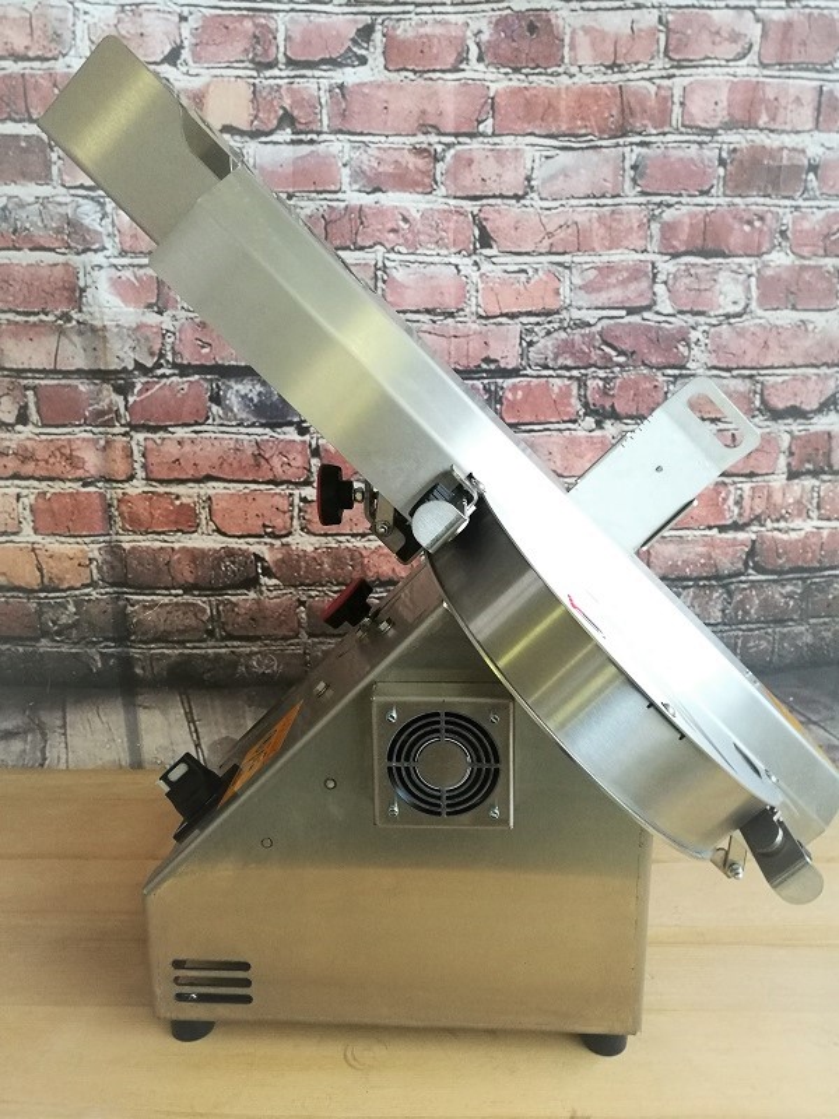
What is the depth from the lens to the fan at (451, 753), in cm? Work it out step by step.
Opposite edges: (373, 761), (513, 761)
Actual size across the view: about 10.1 cm
Size in the image = 513 - 373 = 140 px
Focal length: about 870 px
Distance = focal length * actual size / size in the image = 870 * 10.1 / 140 = 62.8 cm
